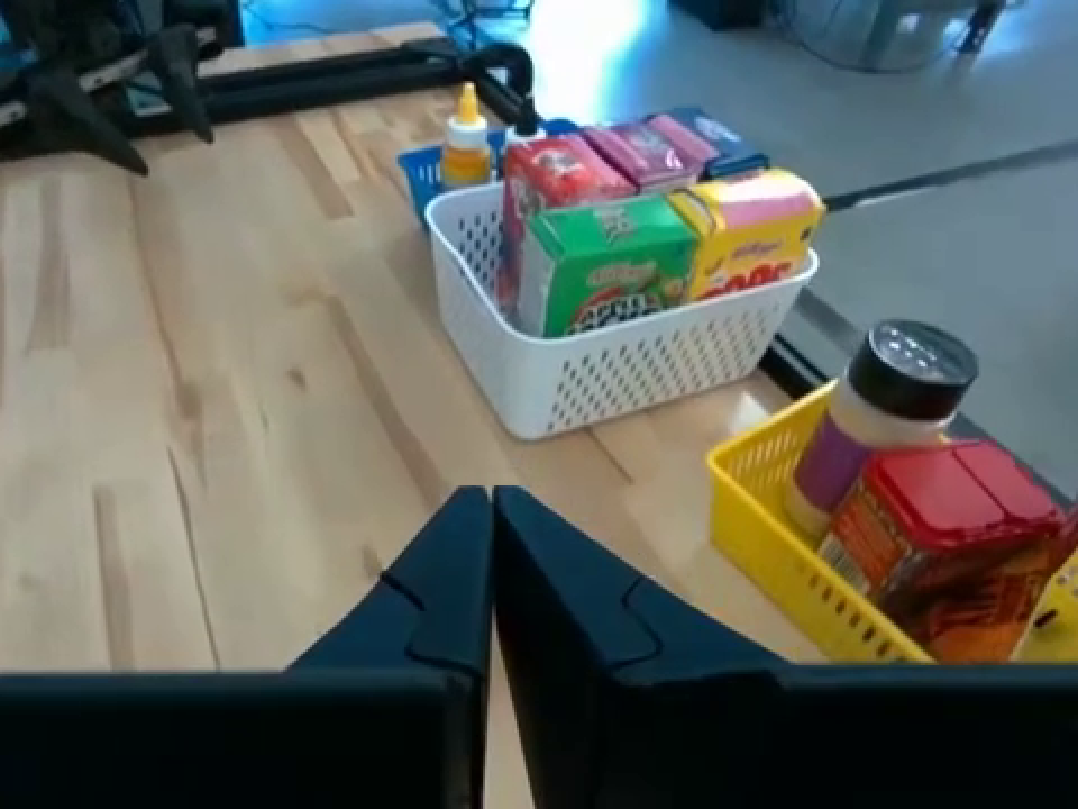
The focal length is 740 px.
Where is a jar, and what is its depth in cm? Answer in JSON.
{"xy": [912, 371], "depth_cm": 29.3}
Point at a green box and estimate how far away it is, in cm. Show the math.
Location: (607, 255)
Edge pixels: (596, 205), (614, 323)
Apparent span = sqrt((614 - 596)^2 + (323 - 205)^2) = 119 px
Physical span: about 5.9 cm
Distance = focal length * physical span / apparent span = 740 * 5.9 / 119 = 36.7 cm
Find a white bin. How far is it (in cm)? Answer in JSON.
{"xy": [562, 383], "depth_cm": 38.1}
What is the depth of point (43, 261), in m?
0.542
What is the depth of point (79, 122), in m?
0.477
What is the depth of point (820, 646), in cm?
33.1
